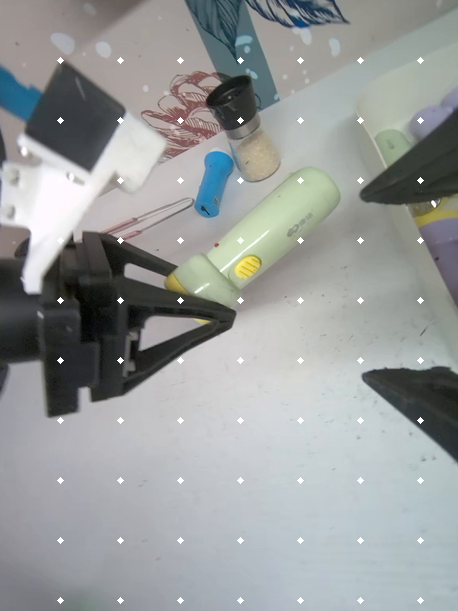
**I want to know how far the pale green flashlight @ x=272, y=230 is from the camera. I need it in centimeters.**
16.3 centimeters

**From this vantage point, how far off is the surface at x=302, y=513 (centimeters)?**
23.3 centimeters

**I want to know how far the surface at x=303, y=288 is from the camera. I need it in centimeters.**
31.3 centimeters

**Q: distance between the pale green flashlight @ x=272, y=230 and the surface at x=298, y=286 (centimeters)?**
16.3 centimeters

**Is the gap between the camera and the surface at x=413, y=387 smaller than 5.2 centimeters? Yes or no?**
no

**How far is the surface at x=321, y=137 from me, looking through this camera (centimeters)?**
40.4 centimeters

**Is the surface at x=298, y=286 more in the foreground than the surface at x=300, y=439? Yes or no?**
no

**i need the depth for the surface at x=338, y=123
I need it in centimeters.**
40.3 centimeters

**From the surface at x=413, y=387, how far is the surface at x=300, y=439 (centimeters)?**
20.1 centimeters

